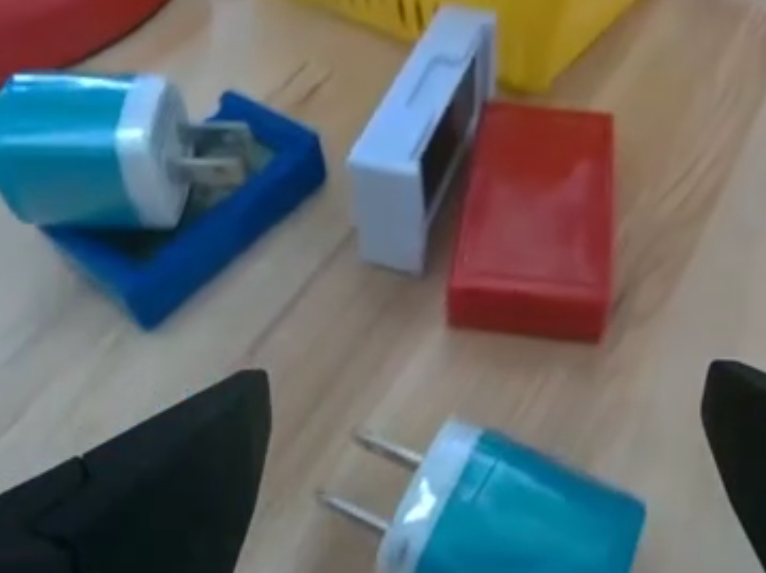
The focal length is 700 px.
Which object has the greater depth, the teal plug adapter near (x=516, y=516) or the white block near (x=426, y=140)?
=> white block
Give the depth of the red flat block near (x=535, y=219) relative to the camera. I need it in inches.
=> 6.1
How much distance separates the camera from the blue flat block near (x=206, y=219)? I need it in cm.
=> 16.1
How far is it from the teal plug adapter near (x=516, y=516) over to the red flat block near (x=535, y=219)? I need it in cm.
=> 7.3
